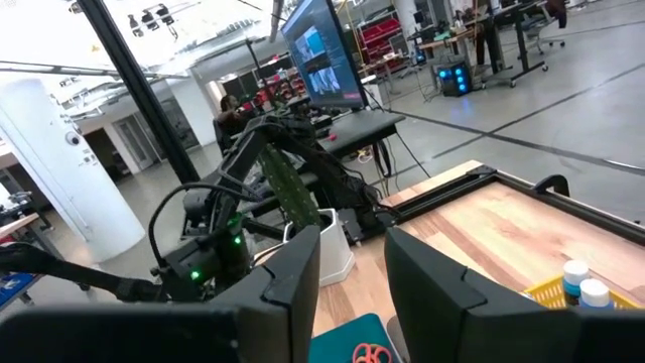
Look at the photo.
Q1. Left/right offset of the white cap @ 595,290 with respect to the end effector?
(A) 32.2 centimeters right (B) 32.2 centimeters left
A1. A

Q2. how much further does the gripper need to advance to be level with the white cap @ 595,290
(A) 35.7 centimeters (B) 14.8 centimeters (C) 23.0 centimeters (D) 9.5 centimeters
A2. C

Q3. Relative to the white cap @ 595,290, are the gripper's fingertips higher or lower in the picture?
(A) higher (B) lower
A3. A

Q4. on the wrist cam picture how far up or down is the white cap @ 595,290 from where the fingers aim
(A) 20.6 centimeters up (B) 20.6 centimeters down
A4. B

